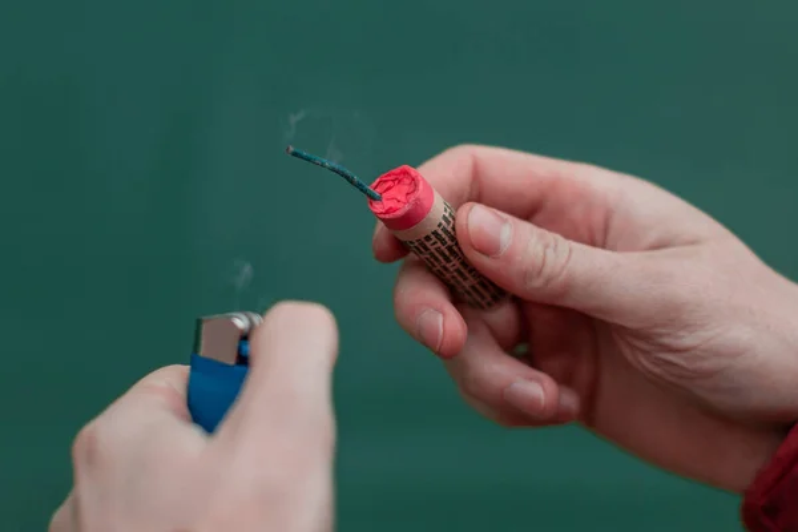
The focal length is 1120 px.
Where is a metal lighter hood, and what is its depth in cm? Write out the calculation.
Pixel: (224, 335)
Opposite edges: (194, 350), (260, 315)
Span in the image = sqrt((260 - 194)^2 + (350 - 315)^2) = 75 px
True span ≈ 2.3 cm
Depth = focal length * true span / span in the image = 1120 * 2.3 / 75 = 34.3 cm
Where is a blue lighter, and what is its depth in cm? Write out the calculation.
Pixel: (218, 365)
Opposite edges: (202, 427), (233, 313)
Span in the image = sqrt((233 - 202)^2 + (427 - 313)^2) = 118 px
True span ≈ 3.6 cm
Depth = focal length * true span / span in the image = 1120 * 3.6 / 118 = 34.2 cm
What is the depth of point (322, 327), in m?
0.326
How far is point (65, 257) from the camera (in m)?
0.513
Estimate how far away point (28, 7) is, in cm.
49.9
